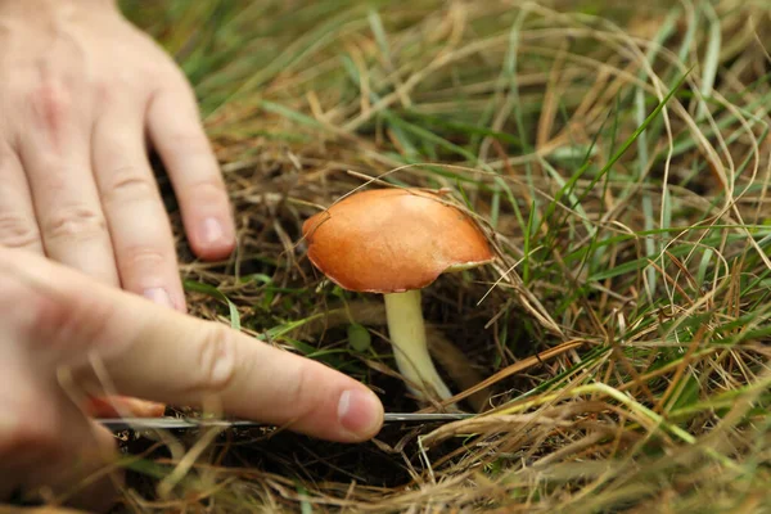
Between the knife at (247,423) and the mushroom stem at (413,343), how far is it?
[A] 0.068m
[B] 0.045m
A
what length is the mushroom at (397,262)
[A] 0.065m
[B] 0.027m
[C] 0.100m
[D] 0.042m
A
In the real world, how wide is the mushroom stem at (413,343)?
0.010m
